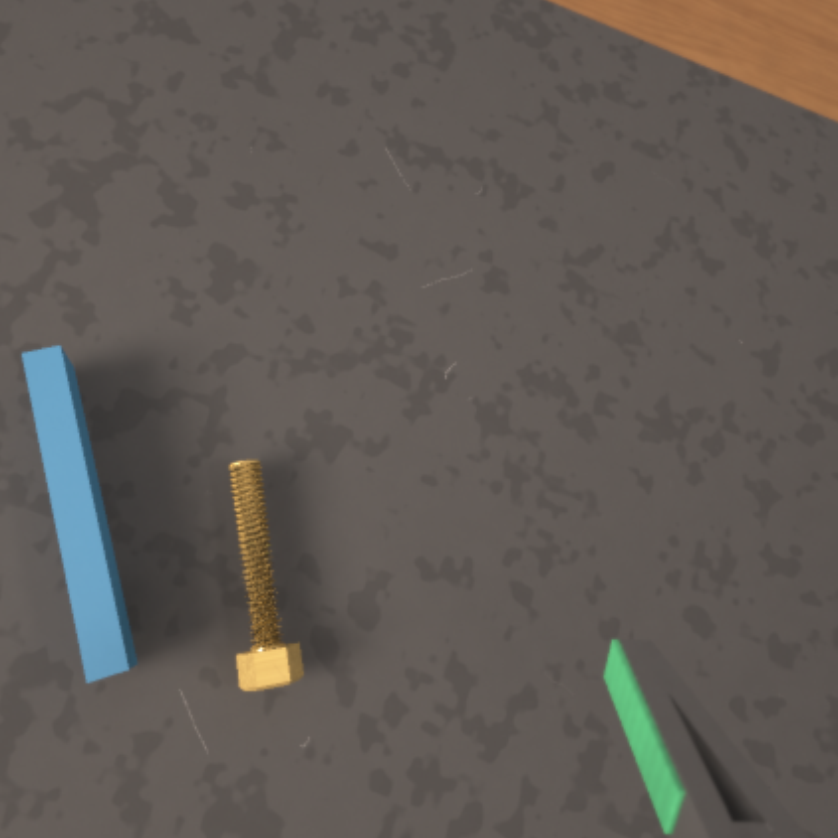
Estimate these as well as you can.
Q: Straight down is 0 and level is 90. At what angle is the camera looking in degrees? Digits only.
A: 20
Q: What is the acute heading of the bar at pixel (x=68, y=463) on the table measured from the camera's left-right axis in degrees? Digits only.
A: 71
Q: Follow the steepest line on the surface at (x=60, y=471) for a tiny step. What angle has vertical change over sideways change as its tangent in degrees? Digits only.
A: 0
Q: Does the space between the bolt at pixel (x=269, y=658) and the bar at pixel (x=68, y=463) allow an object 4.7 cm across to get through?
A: no
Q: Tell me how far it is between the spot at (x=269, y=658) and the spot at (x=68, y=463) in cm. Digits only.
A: 6.1
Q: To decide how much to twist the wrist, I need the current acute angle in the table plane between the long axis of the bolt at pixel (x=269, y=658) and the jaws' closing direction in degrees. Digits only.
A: 78
